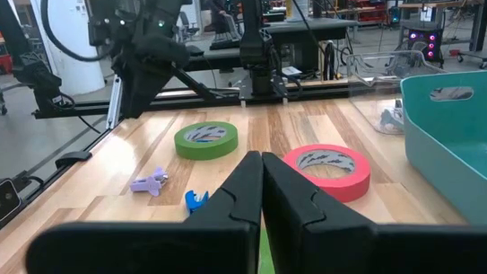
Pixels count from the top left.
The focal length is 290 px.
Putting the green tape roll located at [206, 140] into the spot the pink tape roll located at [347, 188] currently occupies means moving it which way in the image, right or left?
right
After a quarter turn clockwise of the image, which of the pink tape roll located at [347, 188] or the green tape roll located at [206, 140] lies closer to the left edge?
the pink tape roll
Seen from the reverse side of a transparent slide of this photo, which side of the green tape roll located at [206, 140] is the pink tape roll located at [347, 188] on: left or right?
left
